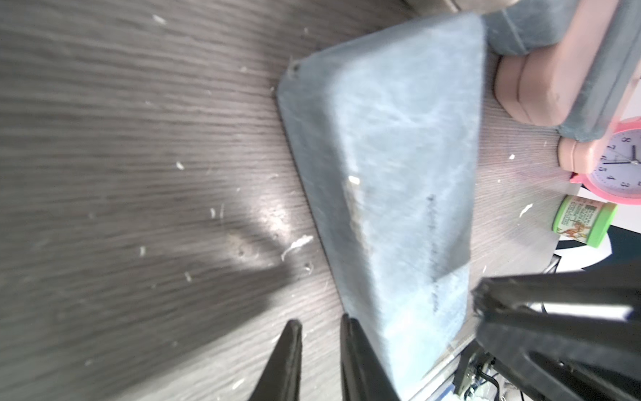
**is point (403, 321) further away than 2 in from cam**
yes

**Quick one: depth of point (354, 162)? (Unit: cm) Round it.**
Around 6 cm.

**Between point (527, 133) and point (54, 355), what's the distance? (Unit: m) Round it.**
I'd say 0.31 m.

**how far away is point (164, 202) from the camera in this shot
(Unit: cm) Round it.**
Close to 7 cm.

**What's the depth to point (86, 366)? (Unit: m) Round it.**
I'd say 0.07 m.

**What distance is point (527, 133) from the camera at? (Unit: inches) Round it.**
It's 8 in away.

